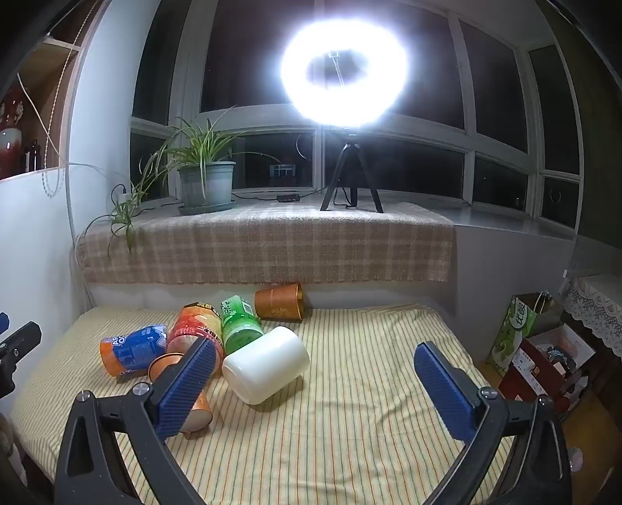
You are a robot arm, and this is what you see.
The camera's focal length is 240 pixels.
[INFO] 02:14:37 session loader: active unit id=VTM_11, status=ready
(1) Guess how far point (199, 255) is from the lens. A rough figure will do. Reply in plain English.
Solution: 44 cm, roughly.
(2) Could you check which is nearer to the camera, the point at (266, 363) or the bottles at (239, 323)? Reply in plain English.
Solution: Closer: the point at (266, 363)
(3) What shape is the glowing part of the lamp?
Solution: A round ring.
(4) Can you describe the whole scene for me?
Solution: Two gripper arms with blue pads reach over a surface covered with a striped cloth, where a group of colourful cylindrical containers is gathered on the left. Behind it is a ledge with a checked cover, holding a potted plant and a lit lamp on a tripod in front of dark windows. Boxes sit off to the right, and a wooden shelf is at the upper left.
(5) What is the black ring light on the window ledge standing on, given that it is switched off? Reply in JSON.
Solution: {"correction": "the ring light is switched on and glowing bright white", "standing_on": "a black tripod"}
(6) depth of point (247, 216)
A rough figure will do. Reply in plain English.
Solution: It's roughly 45 cm from the lens.
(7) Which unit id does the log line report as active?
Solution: The active unit id is VTM_11.
